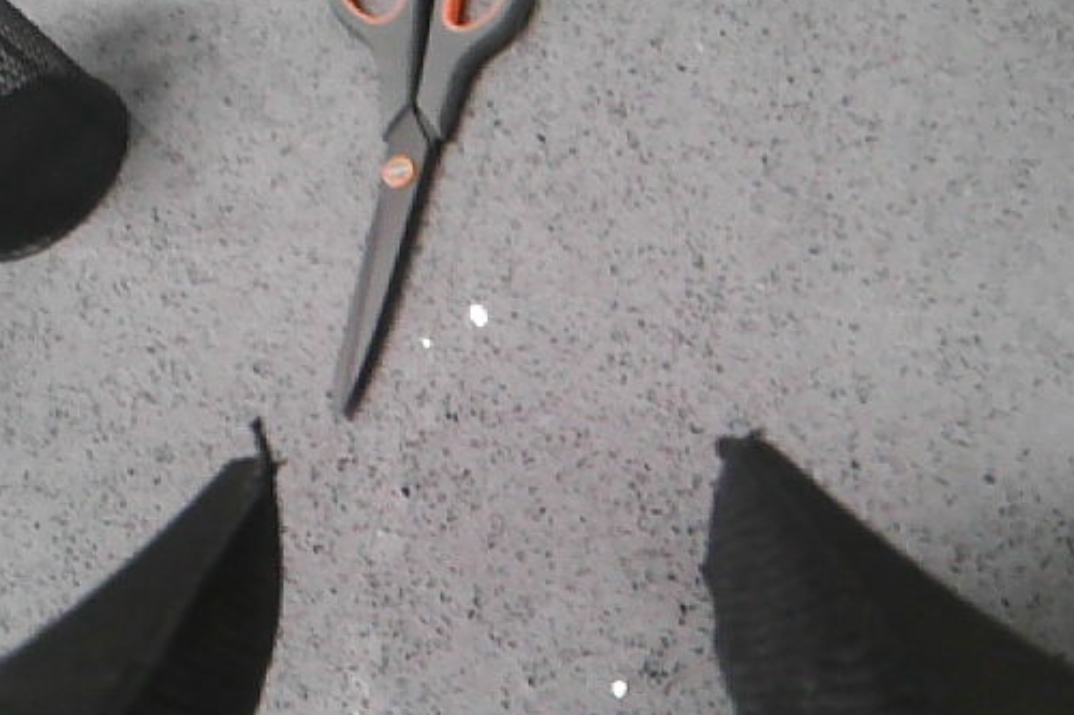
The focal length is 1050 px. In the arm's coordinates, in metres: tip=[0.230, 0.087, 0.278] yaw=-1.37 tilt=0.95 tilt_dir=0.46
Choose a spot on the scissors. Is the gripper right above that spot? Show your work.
Scissors: pixel (430, 48)
Spot straight below the gripper: (751, 706)
Offset right in the picture ≈ -0.072 m
Offset up in the picture ≈ 0.209 m
Picture right, in the arm's axes = (cos(yaw), sin(yaw)) = (cos(-1.37), sin(-1.37)) = (0.199, -0.980)
Picture up, in the arm's axes = (-sin(yaw), cos(yaw)) = (0.980, 0.199)
Move = offset right × picture right + offset up × picture up = -0.072 × (0.199, -0.980) + 0.209 × (0.980, 0.199) = (0.190, 0.112) m
Target = tip + move = (0.230, 0.087) + (0.190, 0.112) = (0.420, 0.199) m
Distance to move = √(0.190² + 0.112²) = 0.221 m
Lined up (within 0.02 m)? 0.221 ≥ 0.02, so no
